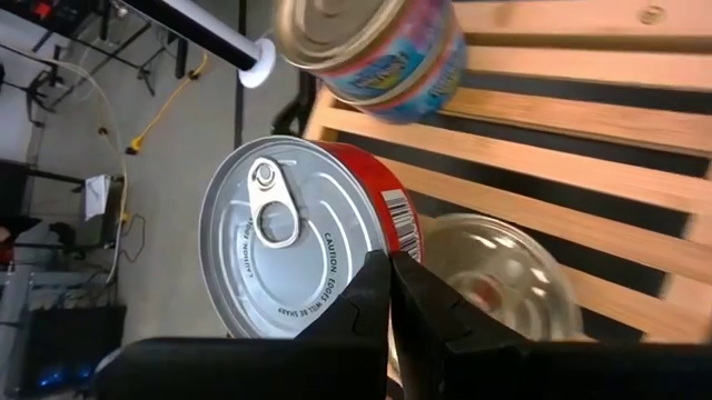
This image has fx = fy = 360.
how about the red-sided can seen at column 288, row 245, is it farther than 5.4 centimetres from the camera
(yes/no)
Yes
Which of these is closer to the viewer: the surface at column 58, row 161 or the surface at column 219, row 187?
The surface at column 219, row 187
distance camera the surface at column 339, row 245
Write numbers in words.
Twelve centimetres
From where the camera sits, does the surface at column 462, row 92 lie nearer than the surface at column 265, row 229? (yes/no)
No
Compare the depth of the surface at column 386, row 298 and the surface at column 114, row 303; which is closer to the camera?
The surface at column 386, row 298
How far is the red-sided can seen at column 288, row 245 from the surface at column 58, row 161? Write numbers in words.
Four hundred twenty-one centimetres
Please compute the straight-line distance between the surface at column 339, row 245 and the surface at column 386, row 298. Write numbers in words.
Five centimetres
